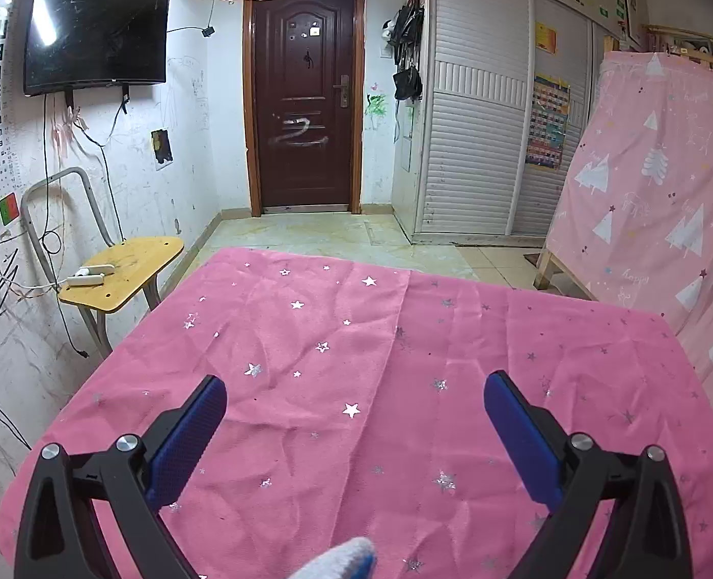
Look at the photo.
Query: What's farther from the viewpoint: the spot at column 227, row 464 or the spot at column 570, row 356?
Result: The spot at column 570, row 356.
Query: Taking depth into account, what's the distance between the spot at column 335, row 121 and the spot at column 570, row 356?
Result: Approximately 2.39 meters.
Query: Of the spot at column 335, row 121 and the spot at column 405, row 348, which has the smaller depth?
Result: The spot at column 405, row 348.
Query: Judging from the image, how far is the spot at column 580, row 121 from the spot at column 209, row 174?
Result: Approximately 2.90 meters.
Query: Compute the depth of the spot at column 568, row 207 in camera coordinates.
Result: Approximately 1.36 meters.
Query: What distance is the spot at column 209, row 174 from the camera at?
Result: Approximately 2.12 meters.
